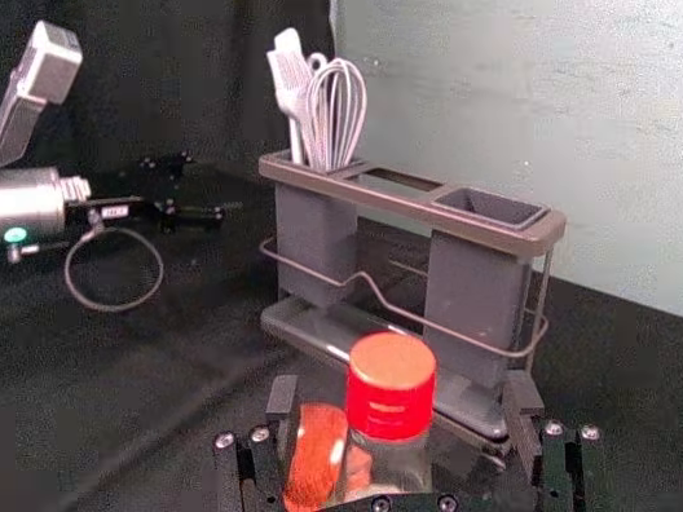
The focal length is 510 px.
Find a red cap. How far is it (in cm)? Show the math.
Location: (391, 375)
Edges: (386, 440), (395, 334)
Size in the image = √((395 − 386)² + (440 − 334)²) = 106 px
Real size ≈ 3.3 cm
Distance from the camera = focal length × real size ÷ size in the image = 510 × 3.3 ÷ 106 = 15.9 cm
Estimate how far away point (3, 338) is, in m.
0.44
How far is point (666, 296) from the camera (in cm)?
80.5
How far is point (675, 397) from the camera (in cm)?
40.7
